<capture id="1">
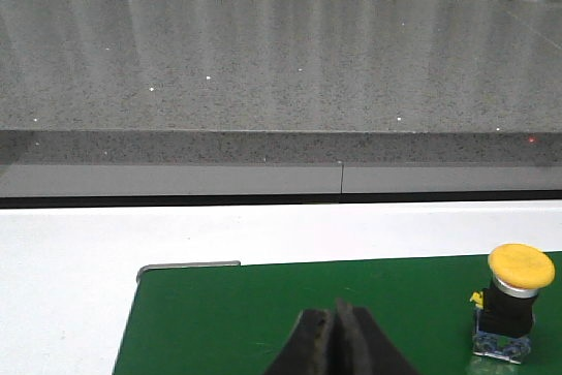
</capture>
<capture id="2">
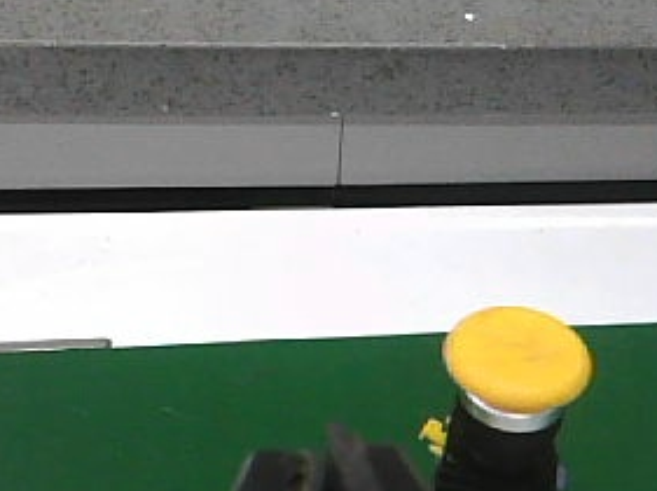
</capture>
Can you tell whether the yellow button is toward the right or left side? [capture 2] Right
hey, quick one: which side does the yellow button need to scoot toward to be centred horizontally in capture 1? Left
